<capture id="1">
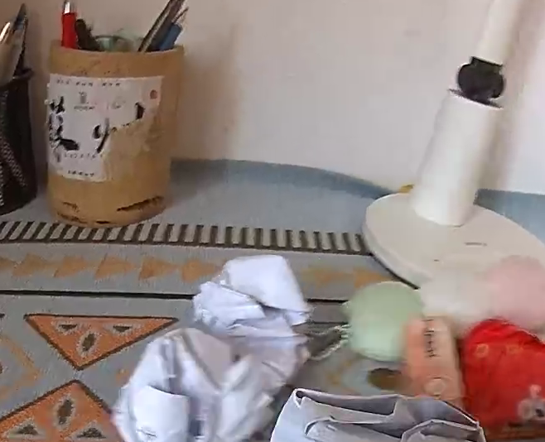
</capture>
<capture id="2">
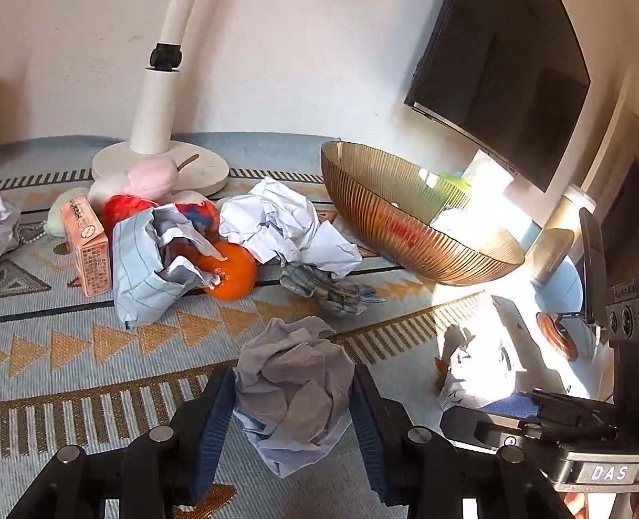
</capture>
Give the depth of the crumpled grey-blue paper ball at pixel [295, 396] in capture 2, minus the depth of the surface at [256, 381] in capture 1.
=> -2.8in
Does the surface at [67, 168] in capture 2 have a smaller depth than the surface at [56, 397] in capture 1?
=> no
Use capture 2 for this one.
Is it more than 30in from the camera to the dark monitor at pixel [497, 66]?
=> no
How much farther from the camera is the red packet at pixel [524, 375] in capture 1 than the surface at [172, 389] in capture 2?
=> 2.7in
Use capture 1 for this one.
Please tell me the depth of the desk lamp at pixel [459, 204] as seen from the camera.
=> roughly 14.4in
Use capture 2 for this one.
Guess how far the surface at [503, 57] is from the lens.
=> roughly 19.4in
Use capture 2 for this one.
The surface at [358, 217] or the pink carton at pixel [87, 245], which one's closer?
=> the pink carton at pixel [87, 245]
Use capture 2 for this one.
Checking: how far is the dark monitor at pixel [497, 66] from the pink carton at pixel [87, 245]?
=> roughly 28.4in
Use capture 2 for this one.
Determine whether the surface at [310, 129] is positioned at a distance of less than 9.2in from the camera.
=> no
